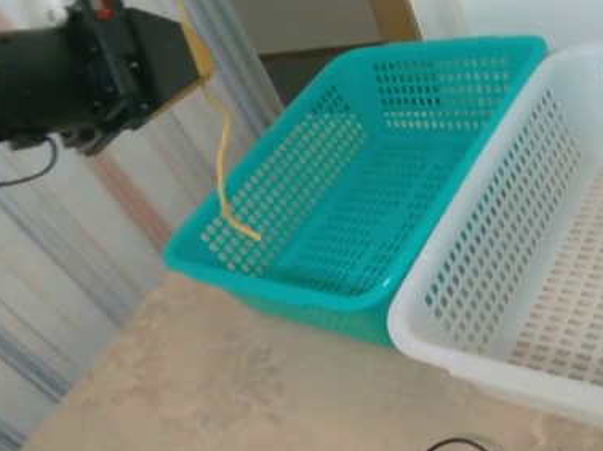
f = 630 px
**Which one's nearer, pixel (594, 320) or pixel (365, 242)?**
pixel (594, 320)

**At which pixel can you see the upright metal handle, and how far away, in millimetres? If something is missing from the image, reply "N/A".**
N/A

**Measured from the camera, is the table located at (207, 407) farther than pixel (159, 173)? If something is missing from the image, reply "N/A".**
No.

